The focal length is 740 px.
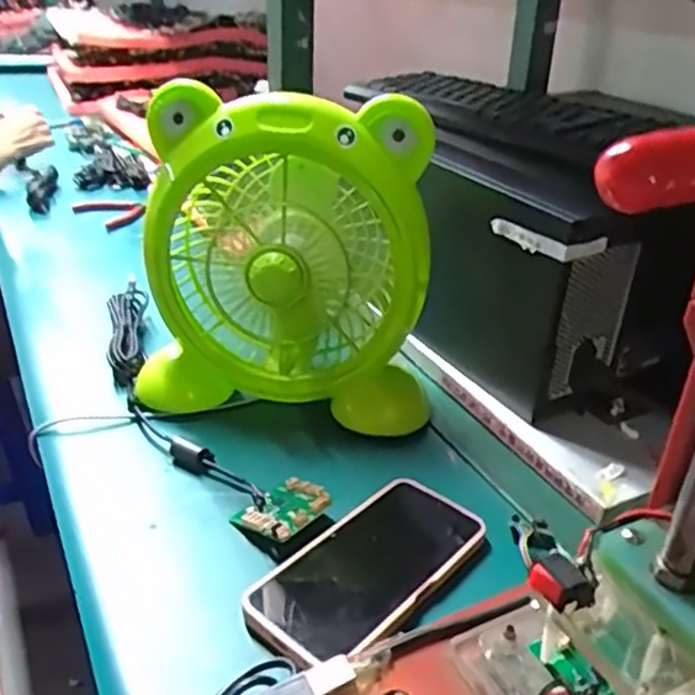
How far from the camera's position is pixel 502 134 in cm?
72.6

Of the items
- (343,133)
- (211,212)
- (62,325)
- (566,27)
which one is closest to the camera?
(343,133)

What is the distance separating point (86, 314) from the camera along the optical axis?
33.50 inches

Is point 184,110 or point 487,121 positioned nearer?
point 184,110

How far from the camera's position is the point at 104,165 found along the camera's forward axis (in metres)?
1.227

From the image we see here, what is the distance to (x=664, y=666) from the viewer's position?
0.283 meters

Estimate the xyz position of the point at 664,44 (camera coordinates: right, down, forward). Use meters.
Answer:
(0.432, -0.412, 1.006)

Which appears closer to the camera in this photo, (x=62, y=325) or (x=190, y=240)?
(x=190, y=240)

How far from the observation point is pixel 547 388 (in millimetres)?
616

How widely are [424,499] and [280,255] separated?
0.710 feet

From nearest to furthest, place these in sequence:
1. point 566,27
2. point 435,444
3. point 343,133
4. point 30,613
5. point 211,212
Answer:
point 343,133 → point 435,444 → point 211,212 → point 566,27 → point 30,613

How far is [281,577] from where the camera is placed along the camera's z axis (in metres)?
0.477

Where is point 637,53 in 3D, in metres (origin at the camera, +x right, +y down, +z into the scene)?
(0.396, -0.401, 1.009)

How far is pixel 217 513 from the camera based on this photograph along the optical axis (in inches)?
21.04

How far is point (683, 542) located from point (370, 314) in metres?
0.510

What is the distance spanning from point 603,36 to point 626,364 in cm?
55.1

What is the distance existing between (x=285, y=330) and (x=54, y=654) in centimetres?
99.2

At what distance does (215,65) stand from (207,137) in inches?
52.78

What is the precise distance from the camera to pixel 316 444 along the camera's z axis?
2.089 ft

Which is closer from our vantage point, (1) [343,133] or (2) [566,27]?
(1) [343,133]

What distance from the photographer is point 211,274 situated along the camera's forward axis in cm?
60.4

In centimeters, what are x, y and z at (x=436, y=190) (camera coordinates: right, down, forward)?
(8.0, -14.1, 66.4)

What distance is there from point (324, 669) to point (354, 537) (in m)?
0.183
